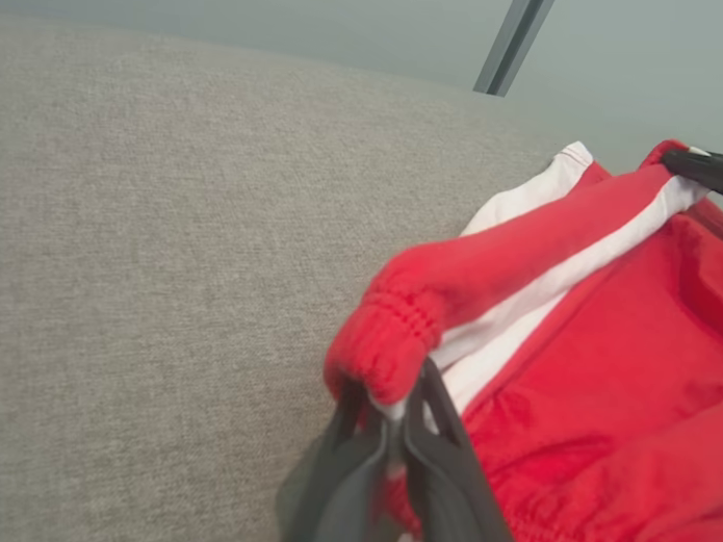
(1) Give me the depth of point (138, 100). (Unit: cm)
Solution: Depth: 24.4 cm.
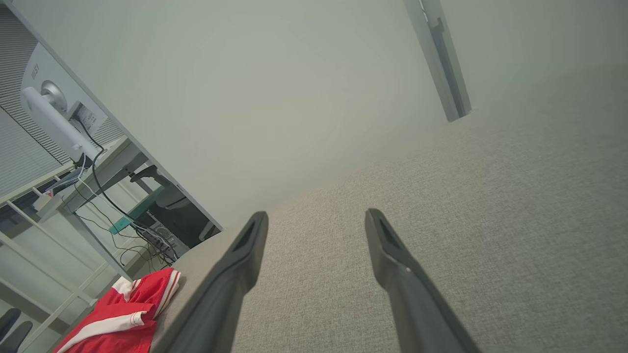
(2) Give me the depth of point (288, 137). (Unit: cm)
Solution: Depth: 79.2 cm.
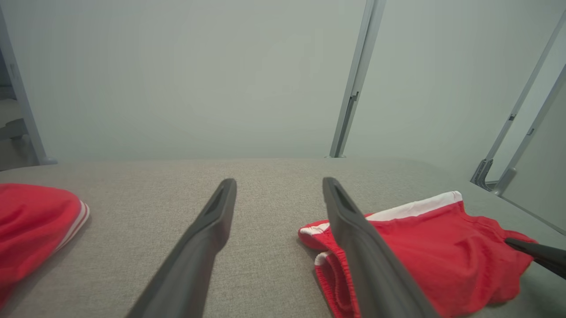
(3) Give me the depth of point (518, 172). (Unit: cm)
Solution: Depth: 121.0 cm.
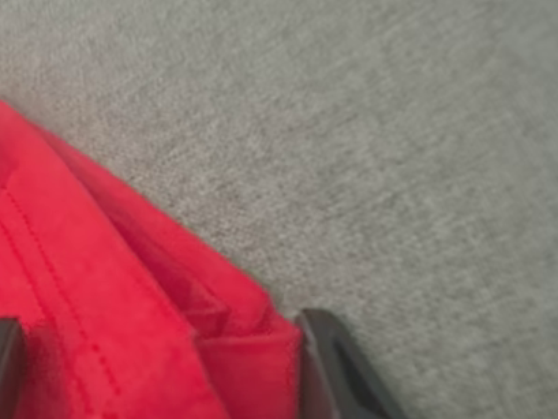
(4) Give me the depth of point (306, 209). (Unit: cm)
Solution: Depth: 9.0 cm.
